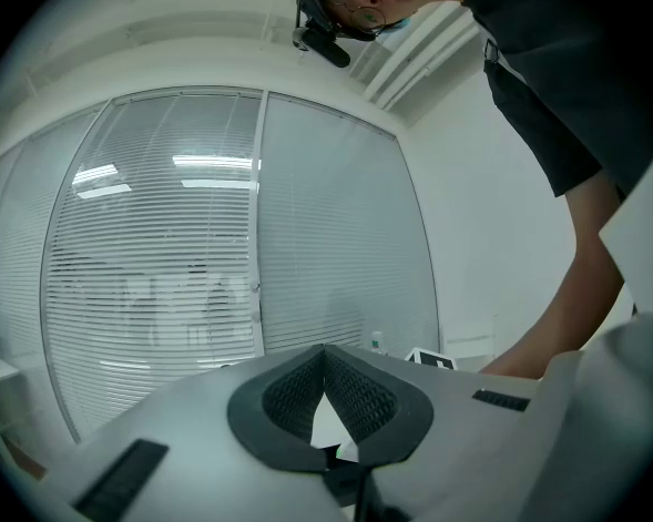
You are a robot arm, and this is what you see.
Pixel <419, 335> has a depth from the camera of 906 mm.
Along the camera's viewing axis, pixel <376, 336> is 596 mm out.
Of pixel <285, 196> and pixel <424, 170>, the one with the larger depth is pixel <424, 170>.
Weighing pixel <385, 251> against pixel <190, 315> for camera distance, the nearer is pixel <190, 315>.
